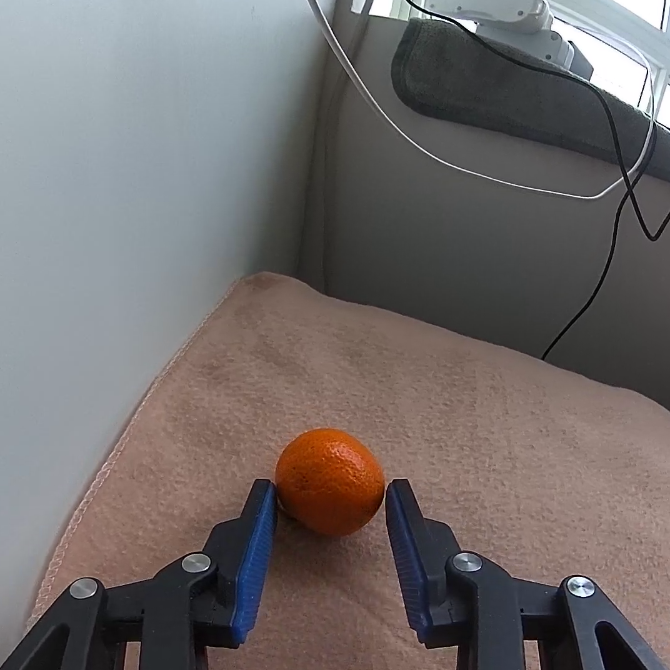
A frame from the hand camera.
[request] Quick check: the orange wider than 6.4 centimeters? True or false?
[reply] false
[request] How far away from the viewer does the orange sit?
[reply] 11.1 centimeters
